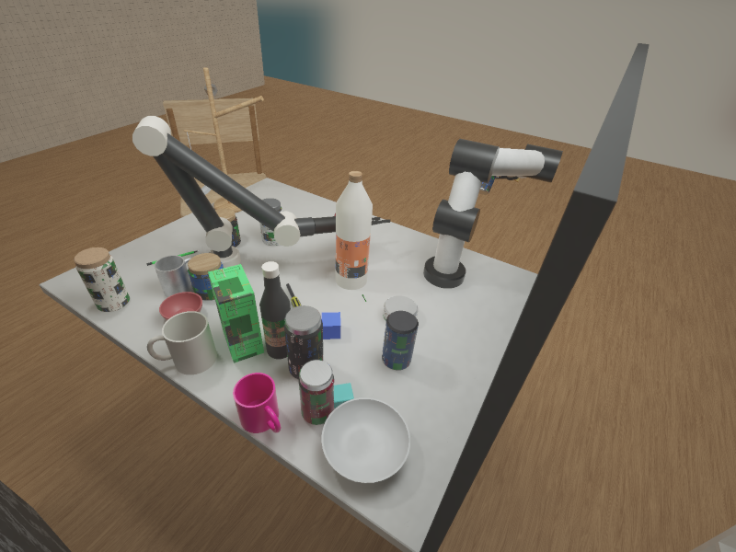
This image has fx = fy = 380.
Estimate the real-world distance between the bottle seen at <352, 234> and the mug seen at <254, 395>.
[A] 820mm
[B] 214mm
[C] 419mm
[C]
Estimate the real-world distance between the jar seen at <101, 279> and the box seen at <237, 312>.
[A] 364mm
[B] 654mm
[A]
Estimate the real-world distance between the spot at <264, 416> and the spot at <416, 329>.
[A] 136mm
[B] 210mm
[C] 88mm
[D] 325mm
[D]
